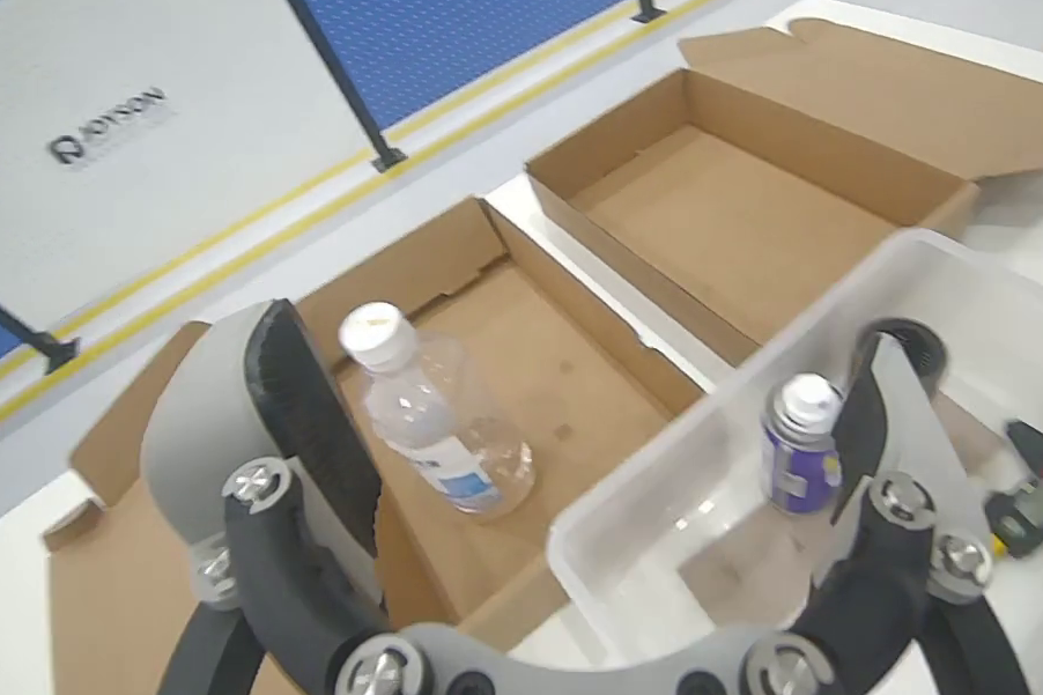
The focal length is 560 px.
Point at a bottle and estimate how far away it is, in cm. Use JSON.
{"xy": [429, 404], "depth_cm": 28.7}
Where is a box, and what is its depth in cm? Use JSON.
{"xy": [748, 179], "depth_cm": 54.4}
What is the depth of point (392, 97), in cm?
230.5
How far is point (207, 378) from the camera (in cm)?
9.6
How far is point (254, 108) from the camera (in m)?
2.032
